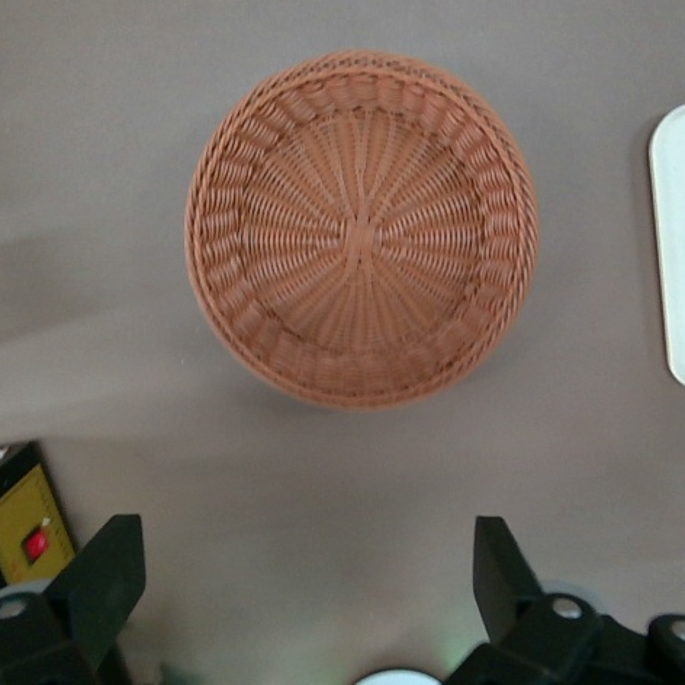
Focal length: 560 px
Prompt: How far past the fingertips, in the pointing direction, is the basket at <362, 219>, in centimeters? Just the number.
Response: 36.1

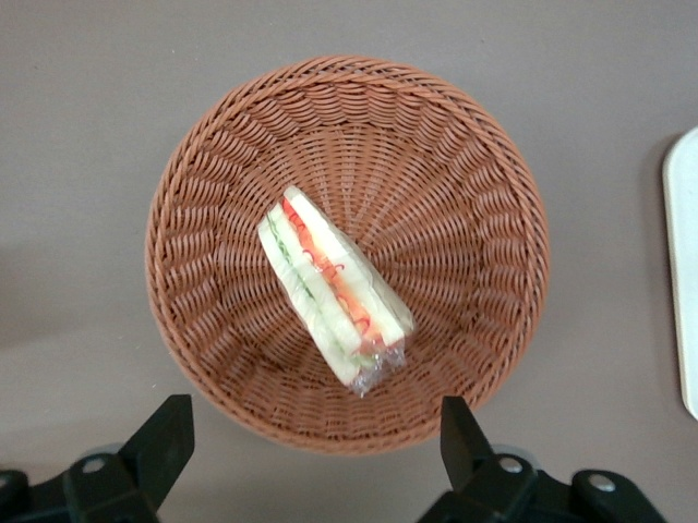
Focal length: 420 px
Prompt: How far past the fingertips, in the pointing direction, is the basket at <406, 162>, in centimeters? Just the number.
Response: 18.8

